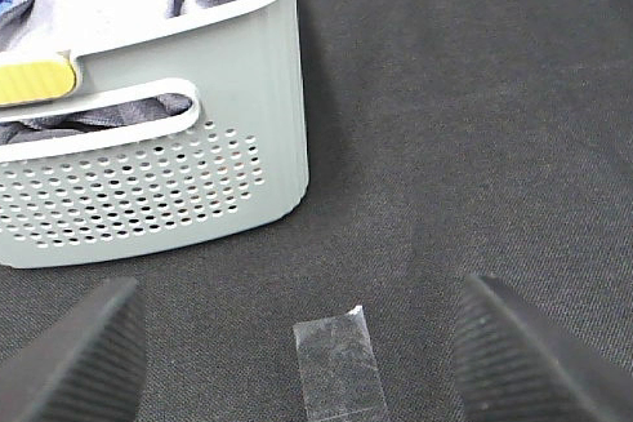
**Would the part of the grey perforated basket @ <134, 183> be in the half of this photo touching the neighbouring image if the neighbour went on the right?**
no

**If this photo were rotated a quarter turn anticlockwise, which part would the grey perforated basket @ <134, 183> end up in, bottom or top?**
bottom

